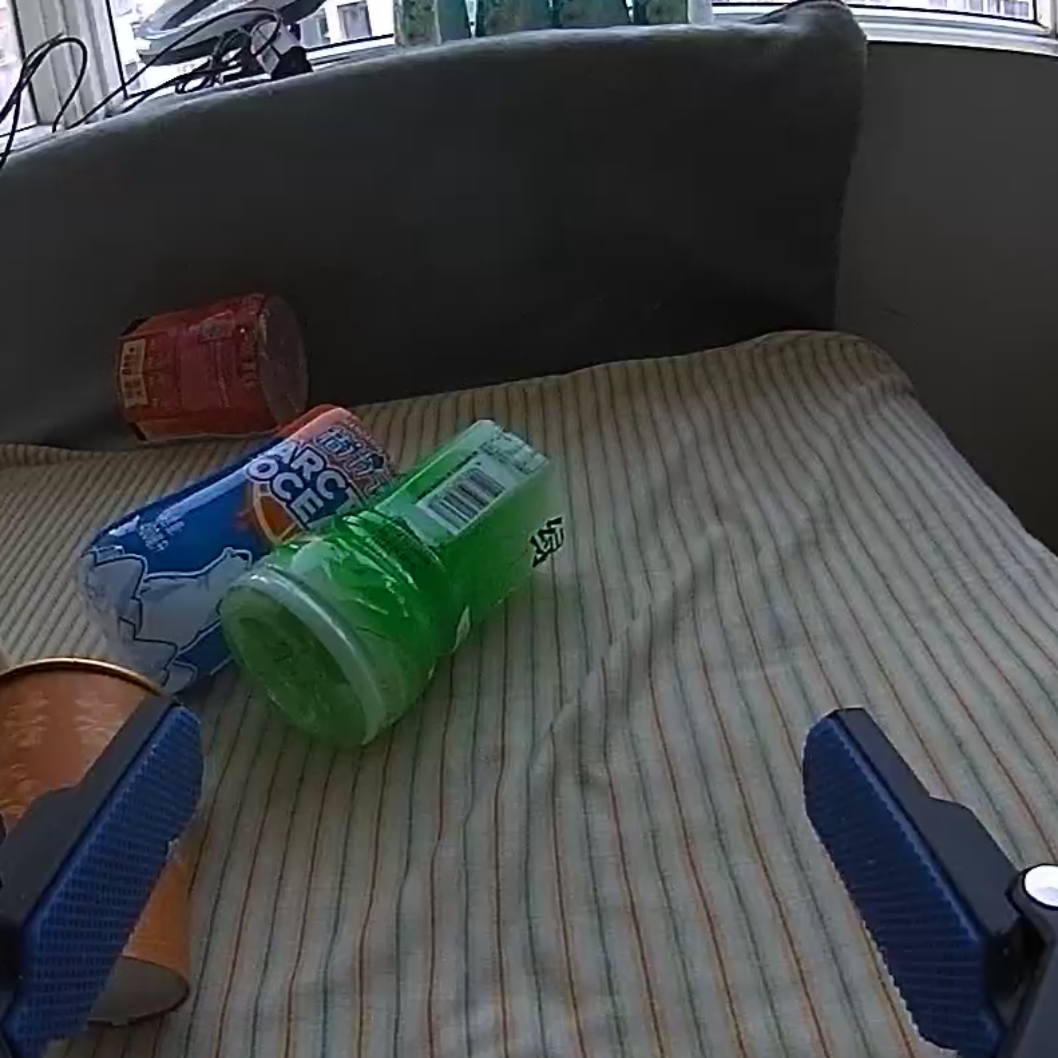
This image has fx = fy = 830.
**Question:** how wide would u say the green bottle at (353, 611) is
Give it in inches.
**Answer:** roughly 2.1 in

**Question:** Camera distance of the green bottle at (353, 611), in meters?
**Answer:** roughly 0.229 m

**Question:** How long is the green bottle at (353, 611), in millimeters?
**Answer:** roughly 125 mm

